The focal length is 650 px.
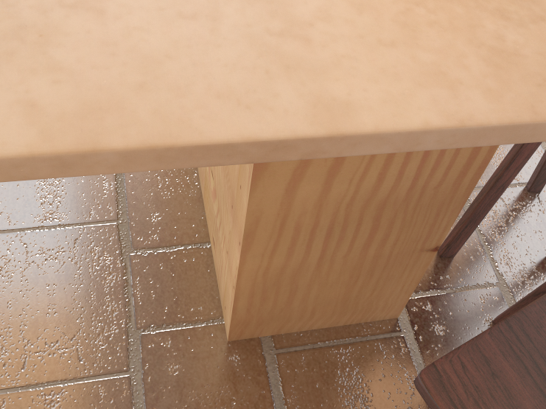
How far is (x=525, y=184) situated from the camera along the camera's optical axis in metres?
2.43

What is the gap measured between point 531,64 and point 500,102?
10 cm

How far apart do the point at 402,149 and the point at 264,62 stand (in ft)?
0.63

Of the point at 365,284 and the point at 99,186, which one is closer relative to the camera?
the point at 365,284

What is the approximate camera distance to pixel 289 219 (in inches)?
57.4

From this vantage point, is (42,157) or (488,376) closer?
(42,157)

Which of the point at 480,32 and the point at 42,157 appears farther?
the point at 480,32

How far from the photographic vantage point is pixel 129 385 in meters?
1.80

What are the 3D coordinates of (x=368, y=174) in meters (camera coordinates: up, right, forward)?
(0.06, 0.20, 1.38)

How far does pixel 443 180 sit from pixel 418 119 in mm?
748

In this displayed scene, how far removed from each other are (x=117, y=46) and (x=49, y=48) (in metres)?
0.07

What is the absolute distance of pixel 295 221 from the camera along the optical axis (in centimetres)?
147

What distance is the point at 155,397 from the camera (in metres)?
1.78

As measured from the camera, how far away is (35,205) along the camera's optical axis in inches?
83.2

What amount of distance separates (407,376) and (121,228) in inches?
39.3

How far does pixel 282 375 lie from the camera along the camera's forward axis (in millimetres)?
1865

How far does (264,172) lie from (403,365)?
0.92 meters

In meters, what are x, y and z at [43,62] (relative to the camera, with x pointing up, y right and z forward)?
(0.16, -0.25, 0.72)

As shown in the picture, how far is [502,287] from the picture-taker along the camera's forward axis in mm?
2134

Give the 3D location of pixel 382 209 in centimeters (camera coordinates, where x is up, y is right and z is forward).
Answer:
(-1, 25, 150)

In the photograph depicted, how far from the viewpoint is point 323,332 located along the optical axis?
1.96 m

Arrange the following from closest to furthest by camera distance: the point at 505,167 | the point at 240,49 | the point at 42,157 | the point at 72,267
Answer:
the point at 42,157 < the point at 240,49 < the point at 505,167 < the point at 72,267

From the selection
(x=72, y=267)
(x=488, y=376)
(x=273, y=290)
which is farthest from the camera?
(x=72, y=267)
